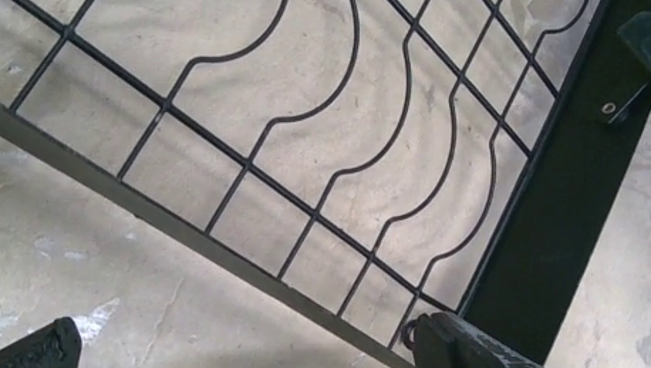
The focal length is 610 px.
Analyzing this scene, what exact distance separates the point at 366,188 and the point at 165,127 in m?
0.100

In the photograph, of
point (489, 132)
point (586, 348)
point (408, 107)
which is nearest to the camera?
point (408, 107)

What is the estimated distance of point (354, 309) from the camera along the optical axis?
0.280 m

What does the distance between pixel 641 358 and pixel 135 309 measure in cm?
40.0

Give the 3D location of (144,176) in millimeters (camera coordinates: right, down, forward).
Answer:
(-65, -2, 214)

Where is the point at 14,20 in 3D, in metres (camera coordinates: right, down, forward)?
(-0.096, -0.050, 0.186)

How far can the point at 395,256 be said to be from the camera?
29.4 cm

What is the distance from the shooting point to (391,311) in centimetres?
29.5

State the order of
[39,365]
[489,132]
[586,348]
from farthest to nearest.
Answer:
[586,348] > [489,132] > [39,365]

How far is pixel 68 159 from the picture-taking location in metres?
0.198

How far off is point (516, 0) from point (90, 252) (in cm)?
25.3

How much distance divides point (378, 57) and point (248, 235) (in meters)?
0.100

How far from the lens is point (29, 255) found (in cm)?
19.2

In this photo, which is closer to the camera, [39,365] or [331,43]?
[39,365]

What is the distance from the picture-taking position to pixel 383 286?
0.952ft

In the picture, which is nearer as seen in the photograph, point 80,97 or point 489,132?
point 80,97

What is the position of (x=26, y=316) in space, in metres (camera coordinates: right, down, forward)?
(-0.098, 0.043, 0.192)

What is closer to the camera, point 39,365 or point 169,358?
point 39,365

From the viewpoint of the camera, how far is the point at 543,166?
293 millimetres

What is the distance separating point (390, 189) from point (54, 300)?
15.5cm

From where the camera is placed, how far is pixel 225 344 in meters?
0.240

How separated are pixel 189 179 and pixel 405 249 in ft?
0.393

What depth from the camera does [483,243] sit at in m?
0.334
